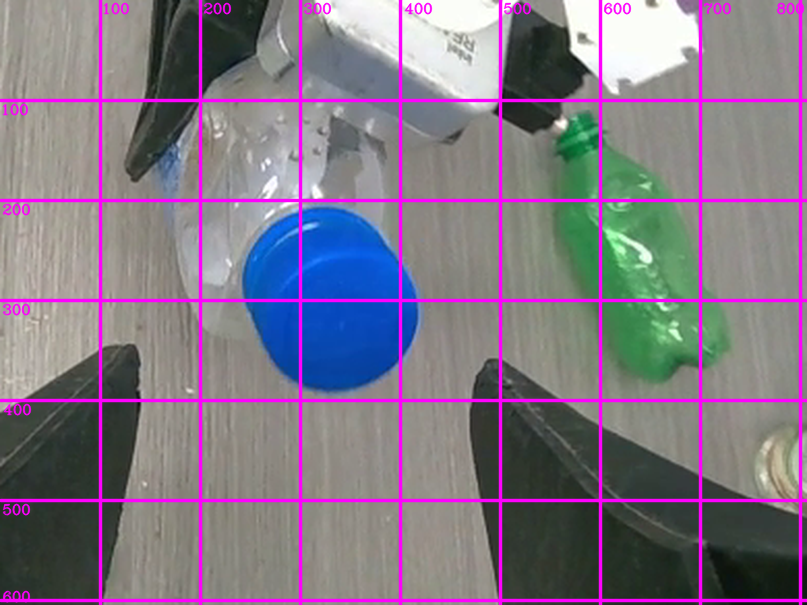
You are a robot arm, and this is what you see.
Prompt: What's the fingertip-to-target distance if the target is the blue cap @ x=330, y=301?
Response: roughly 1.5 cm

